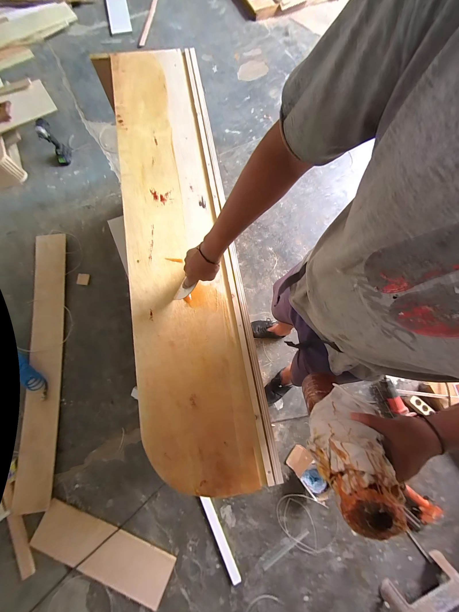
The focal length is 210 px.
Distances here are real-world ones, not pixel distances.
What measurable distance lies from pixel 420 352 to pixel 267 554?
56.72 inches

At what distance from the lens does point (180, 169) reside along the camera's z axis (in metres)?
0.694

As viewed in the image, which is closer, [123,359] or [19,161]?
[123,359]

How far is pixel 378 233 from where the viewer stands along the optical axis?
0.208 meters

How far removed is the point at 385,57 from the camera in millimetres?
168

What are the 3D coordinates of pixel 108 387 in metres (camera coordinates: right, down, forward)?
(-0.681, 0.457, 1.173)

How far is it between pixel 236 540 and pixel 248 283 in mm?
1349

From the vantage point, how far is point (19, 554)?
3.440 ft

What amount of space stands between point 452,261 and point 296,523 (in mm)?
1457

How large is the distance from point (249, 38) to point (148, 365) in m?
2.853

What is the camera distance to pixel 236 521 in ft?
3.522

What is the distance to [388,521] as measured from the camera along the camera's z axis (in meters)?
0.221

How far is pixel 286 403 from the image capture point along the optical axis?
3.868ft

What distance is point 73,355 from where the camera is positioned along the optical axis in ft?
3.959

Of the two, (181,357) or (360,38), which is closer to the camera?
(360,38)

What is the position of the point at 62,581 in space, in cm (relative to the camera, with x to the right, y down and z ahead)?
(-81.5, 134.6, 102.3)

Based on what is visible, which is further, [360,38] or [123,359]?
[123,359]

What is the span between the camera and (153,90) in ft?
2.479

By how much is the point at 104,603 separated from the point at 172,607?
332 millimetres

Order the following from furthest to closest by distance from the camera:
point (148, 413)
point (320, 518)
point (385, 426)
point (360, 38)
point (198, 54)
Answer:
point (198, 54) → point (320, 518) → point (148, 413) → point (385, 426) → point (360, 38)

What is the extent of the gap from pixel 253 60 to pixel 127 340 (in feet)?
8.191

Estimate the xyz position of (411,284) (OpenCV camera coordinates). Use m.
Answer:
(0.185, -0.022, 0.213)

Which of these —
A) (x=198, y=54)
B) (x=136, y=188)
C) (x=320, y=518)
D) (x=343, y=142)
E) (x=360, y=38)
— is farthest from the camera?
(x=198, y=54)
